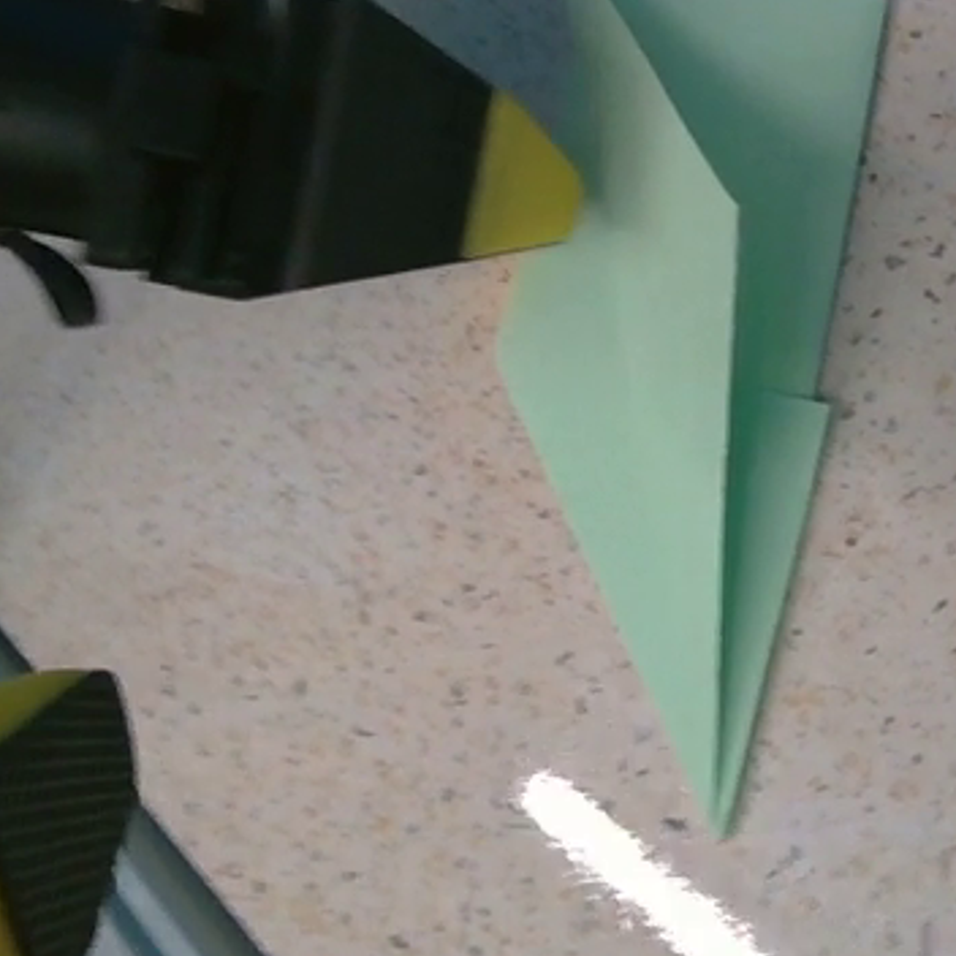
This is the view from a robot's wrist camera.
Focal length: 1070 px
Only counting the approach direction, the plane located at column 674, row 348 is forward of the fingertip plane by 16 cm.
Relative to the gripper, the plane located at column 674, row 348 is on the right.
